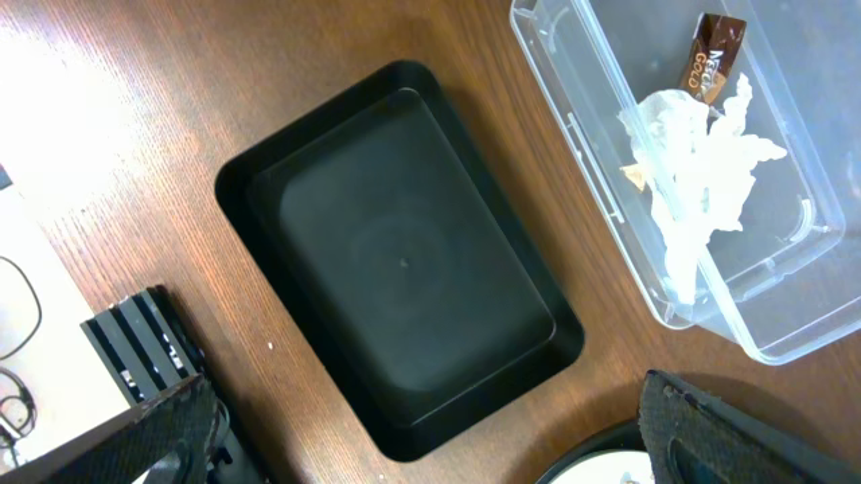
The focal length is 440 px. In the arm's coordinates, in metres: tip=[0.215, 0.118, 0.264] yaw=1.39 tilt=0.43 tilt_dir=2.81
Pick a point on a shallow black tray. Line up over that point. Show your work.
Shallow black tray: at (374, 222)
Going straight down, the gripper lands at: (408, 272)
Error right in the image ≈ -0.029 m
Error up in the image ≈ 0.041 m
Image right, in the arm's axes = (cos(yaw), sin(yaw)) = (cos(1.39), sin(1.39)) = (0.180, 0.984)
Image up, in the arm's axes = (-sin(yaw), cos(yaw)) = (-0.984, 0.180)
Move = error right × image right + error up × image up = -0.029 × (0.180, 0.984) + 0.041 × (-0.984, 0.180) = (-0.046, -0.021) m
Target = tip + move = (0.215, 0.118) + (-0.046, -0.021) = (0.169, 0.097) m
Distance to move = √((-0.046)² + (-0.021)²) = 0.051 m
Lined up before moving (within 0.02 m)? 0.051 ≥ 0.02, so no
